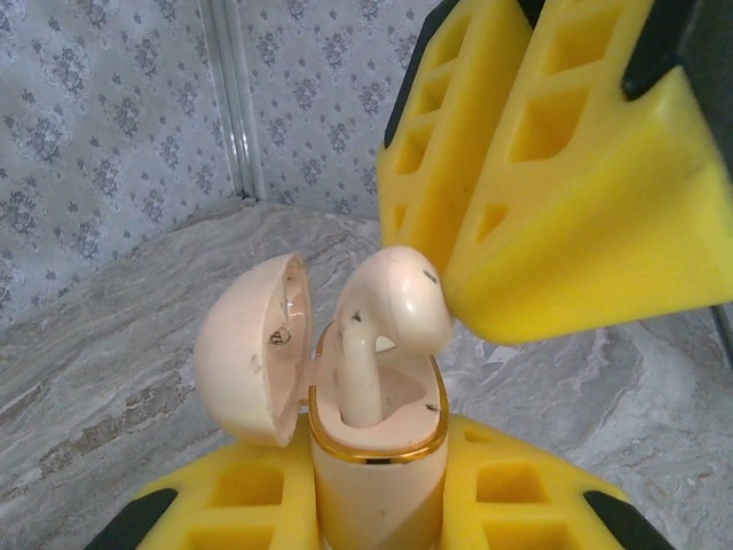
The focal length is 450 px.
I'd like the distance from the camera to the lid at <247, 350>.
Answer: about 2.5 inches
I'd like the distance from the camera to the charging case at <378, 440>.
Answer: about 2.5 inches
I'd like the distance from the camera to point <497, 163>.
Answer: about 2.5 inches
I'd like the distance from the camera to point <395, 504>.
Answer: about 2.5 inches
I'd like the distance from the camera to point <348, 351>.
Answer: about 2.5 inches
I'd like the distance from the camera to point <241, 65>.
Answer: about 28.6 inches
